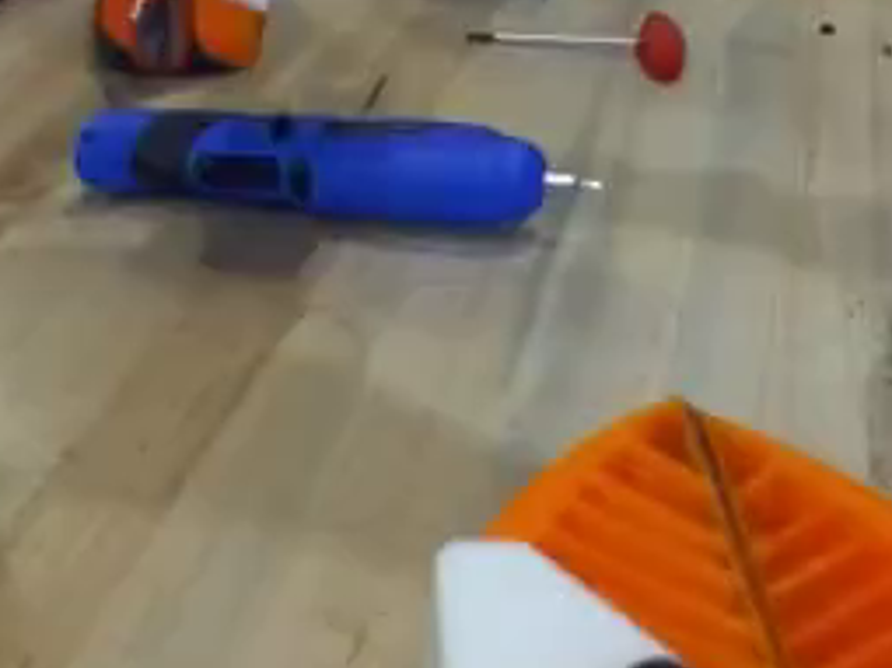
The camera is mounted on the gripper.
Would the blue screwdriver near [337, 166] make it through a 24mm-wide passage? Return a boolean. false
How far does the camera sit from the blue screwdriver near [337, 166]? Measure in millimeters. The blue screwdriver near [337, 166] sits about 540mm away.
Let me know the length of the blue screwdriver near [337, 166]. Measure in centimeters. Looks like 23.8cm.
